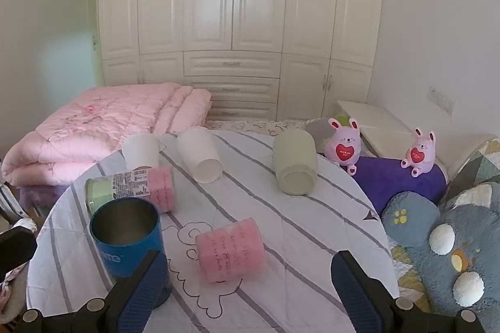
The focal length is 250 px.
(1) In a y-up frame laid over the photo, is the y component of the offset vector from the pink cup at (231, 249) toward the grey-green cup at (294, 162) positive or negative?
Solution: positive
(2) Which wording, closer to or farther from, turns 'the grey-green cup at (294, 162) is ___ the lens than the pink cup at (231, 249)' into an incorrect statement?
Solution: closer to
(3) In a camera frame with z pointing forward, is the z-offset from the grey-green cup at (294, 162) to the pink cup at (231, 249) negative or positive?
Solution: negative
